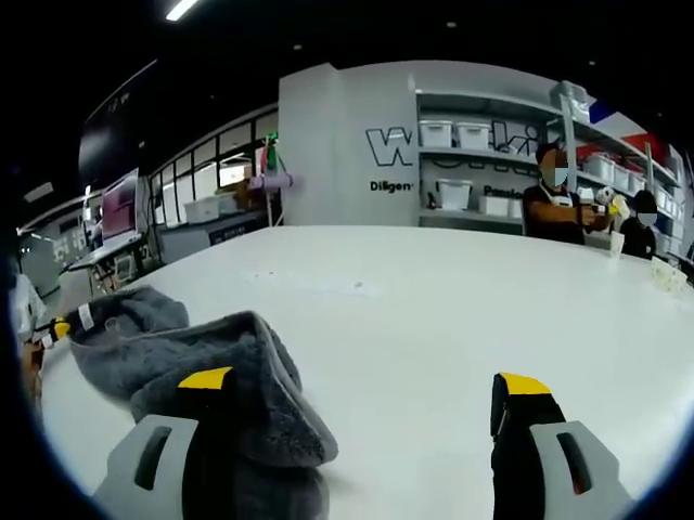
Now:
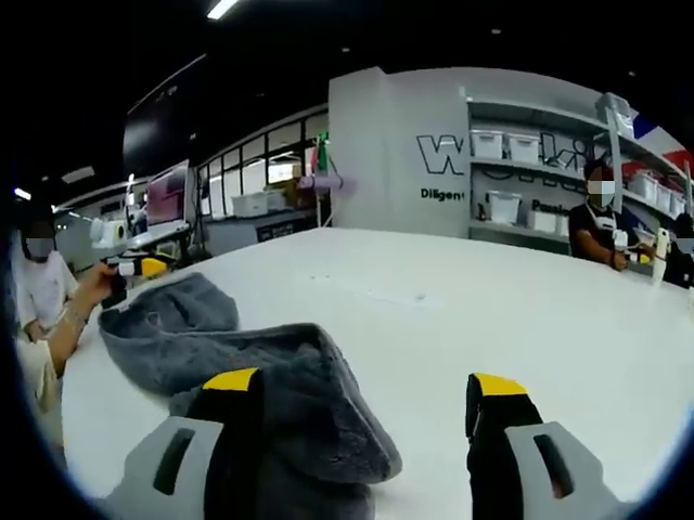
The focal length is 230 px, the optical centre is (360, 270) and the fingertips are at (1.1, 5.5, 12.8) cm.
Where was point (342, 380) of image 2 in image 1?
[271, 361]
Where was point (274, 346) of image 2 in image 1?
[220, 338]
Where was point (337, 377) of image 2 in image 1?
[268, 359]
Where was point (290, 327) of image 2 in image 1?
[230, 318]
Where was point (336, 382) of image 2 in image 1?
[267, 364]
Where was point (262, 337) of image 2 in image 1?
[208, 331]
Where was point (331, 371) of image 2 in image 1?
[262, 354]
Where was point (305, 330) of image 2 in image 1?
[243, 319]
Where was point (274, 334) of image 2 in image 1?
[218, 326]
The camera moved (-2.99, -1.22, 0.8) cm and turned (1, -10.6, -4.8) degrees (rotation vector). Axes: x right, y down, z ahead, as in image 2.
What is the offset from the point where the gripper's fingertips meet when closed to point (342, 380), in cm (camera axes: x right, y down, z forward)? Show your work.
In image 1: (271, 361)
Lens distortion: too large to triangulate
Depth ≈ 13.6 cm
Right of the camera ≈ -1.2 cm
Down from the camera ≈ 7.1 cm
From the fingertips = (right, down, depth) − fingertips = (-1.2, 7.1, 13.6) − (1.1, 5.5, 12.8) = (-2.3, 1.6, 0.8) cm
Is that point where the fingertips would close? maybe
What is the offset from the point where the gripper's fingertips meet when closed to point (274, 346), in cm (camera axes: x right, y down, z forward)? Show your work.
In image 1: (220, 338)
Lens distortion: too large to triangulate
Depth ≈ 20.5 cm
Right of the camera ≈ -8.3 cm
Down from the camera ≈ 7.4 cm
From the fingertips = (right, down, depth) − fingertips = (-8.3, 7.4, 20.5) − (1.1, 5.5, 12.8) = (-9.4, 1.9, 7.7) cm
Is that point where the fingertips would close? no
